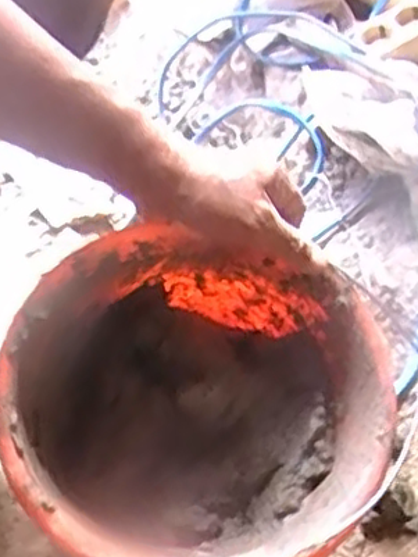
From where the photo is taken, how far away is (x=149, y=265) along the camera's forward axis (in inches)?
22.59

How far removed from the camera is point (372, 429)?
1.830 feet

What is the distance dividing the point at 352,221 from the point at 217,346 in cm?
30.1

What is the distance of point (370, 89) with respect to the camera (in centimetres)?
84.2

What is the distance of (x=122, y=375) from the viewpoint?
0.61m

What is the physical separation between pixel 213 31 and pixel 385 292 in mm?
402

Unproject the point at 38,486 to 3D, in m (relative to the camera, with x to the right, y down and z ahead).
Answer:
(-0.099, 0.119, 0.489)

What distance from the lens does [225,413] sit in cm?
60.0

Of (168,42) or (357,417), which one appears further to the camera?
(168,42)

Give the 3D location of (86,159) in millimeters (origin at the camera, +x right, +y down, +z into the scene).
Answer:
(-75, -74, 508)

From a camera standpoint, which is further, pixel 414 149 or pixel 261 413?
pixel 414 149

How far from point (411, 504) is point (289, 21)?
0.54 metres

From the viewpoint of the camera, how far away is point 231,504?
60.2 centimetres

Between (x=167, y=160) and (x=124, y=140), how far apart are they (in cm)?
2.9

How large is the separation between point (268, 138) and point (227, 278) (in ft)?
1.34

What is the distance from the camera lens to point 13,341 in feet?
1.66

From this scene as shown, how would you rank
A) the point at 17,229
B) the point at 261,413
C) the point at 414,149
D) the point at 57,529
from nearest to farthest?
the point at 57,529 → the point at 261,413 → the point at 414,149 → the point at 17,229

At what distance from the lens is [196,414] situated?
60.1 centimetres

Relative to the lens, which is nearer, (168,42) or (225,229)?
(225,229)

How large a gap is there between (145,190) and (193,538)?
23.8cm

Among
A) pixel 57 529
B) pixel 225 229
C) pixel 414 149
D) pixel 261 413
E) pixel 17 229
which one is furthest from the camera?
pixel 17 229

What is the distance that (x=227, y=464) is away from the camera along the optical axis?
1.986 ft

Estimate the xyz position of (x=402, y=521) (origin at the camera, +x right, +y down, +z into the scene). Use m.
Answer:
(0.150, 0.188, 0.668)
